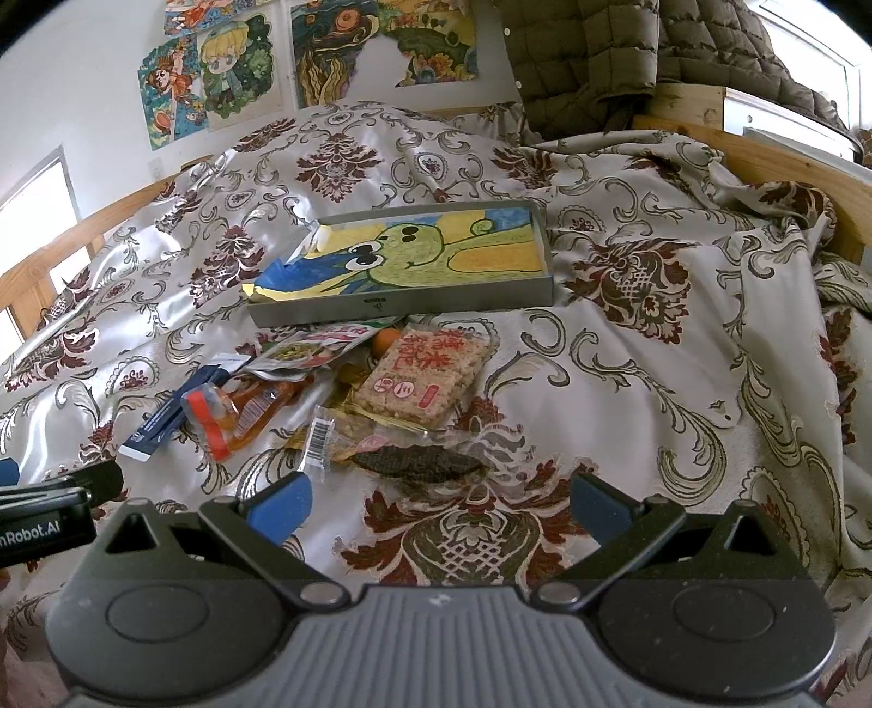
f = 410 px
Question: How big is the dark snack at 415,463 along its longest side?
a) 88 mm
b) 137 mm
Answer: a

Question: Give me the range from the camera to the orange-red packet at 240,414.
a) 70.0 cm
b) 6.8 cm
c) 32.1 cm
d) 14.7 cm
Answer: c

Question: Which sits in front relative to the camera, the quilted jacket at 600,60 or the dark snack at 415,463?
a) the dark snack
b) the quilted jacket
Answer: a

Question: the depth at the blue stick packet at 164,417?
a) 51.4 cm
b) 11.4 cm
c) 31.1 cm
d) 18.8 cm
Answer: c

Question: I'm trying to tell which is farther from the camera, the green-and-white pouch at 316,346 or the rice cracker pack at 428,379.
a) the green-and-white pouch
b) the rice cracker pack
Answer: a

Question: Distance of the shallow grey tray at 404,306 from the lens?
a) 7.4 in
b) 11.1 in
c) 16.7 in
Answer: c

